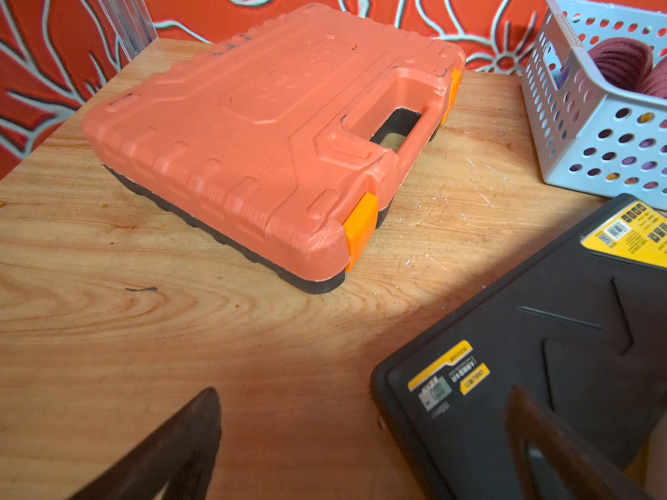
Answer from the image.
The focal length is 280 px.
<question>How far must I translate sideways so my jaws align with the yellow label at <471, 381>, in metres? Use signs: + is left.</question>
<answer>-0.052</answer>
<question>Along the approach axis only, how far from the fingertips to the yellow label at <471, 381>, in metres?</question>
<answer>0.029</answer>
